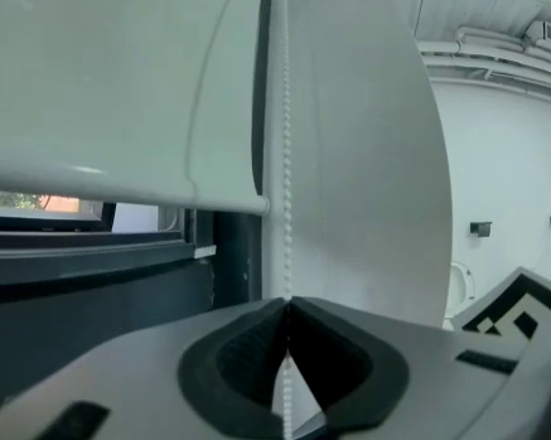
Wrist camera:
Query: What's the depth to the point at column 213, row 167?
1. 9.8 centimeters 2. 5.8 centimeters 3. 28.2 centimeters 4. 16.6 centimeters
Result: 4
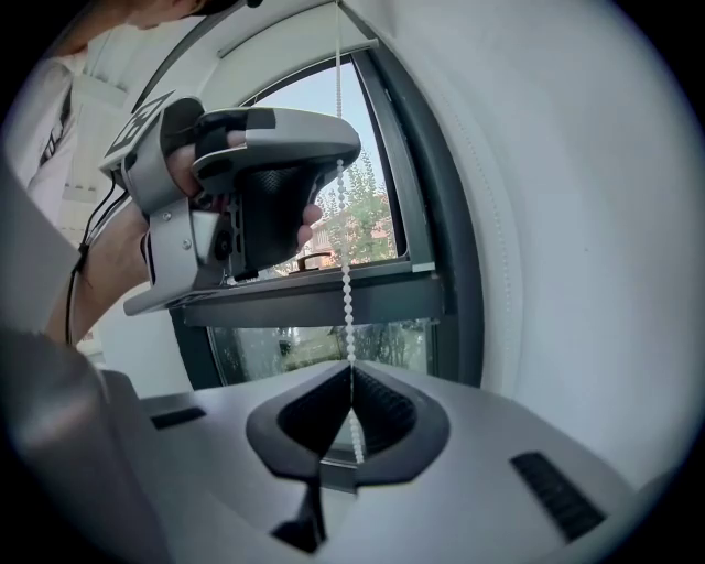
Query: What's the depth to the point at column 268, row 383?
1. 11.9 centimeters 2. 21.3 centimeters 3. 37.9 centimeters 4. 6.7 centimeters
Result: 4
